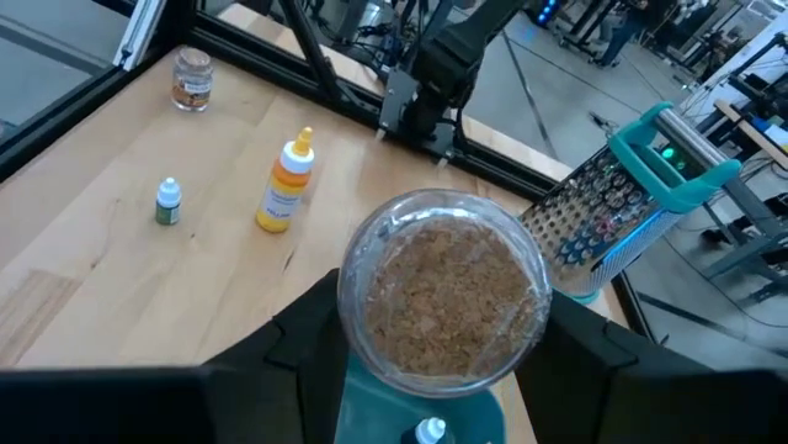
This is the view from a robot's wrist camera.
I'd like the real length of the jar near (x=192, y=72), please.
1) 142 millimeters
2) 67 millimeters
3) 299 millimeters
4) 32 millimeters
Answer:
2) 67 millimeters
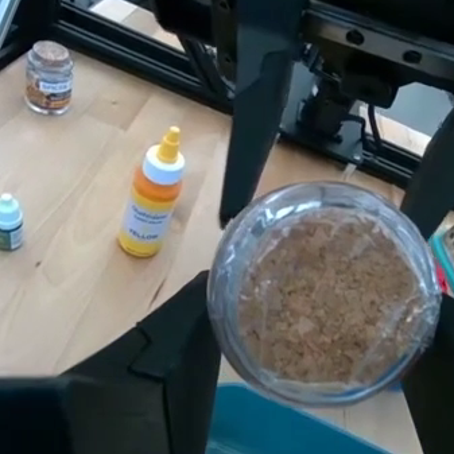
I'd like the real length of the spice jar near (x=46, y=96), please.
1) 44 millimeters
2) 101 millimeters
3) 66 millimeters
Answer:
3) 66 millimeters
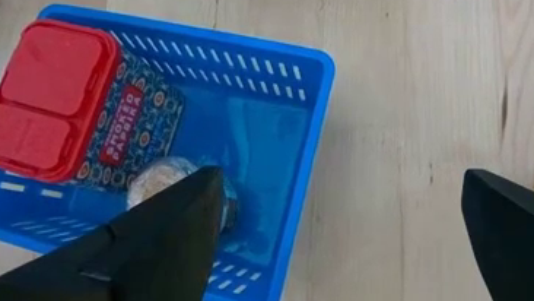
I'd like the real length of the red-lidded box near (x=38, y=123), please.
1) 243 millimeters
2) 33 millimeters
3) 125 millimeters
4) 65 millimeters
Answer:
4) 65 millimeters
